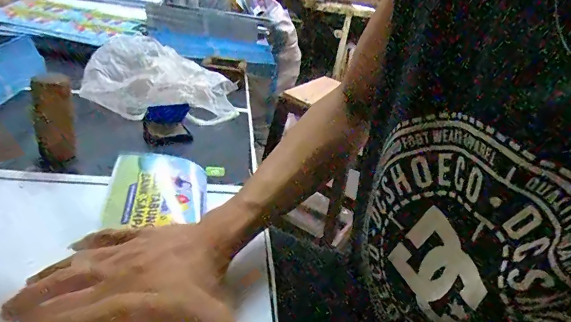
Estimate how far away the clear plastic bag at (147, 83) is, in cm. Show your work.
Opposite edges: (94, 52), (234, 118)
Physical size ≈ 28.7 cm
Apparent size = √((234 − 94)² + (118 − 52)²) = 155 px
Focal length ≈ 370 px
Depth = focal length × physical size ÷ apparent size = 370 × 28.7 ÷ 155 = 68.5 cm
